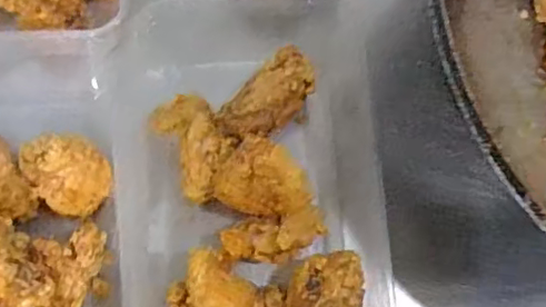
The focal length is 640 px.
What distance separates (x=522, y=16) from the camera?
1.570 feet

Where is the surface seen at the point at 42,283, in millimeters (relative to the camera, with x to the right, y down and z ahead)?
(-139, 78, 378)

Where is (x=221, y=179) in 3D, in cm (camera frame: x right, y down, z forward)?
(-3.5, 1.8, 42.6)

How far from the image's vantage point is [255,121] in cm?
44.1

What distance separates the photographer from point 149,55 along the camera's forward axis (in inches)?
17.98

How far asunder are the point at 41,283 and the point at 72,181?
0.077 m

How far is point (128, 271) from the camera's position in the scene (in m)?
0.409

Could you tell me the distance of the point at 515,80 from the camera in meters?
0.457

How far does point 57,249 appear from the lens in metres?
0.401

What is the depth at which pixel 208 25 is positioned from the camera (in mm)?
482

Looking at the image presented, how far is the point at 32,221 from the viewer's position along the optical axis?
0.441m

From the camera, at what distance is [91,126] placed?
1.593 feet

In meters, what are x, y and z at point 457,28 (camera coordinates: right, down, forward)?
(0.116, -0.078, 0.409)
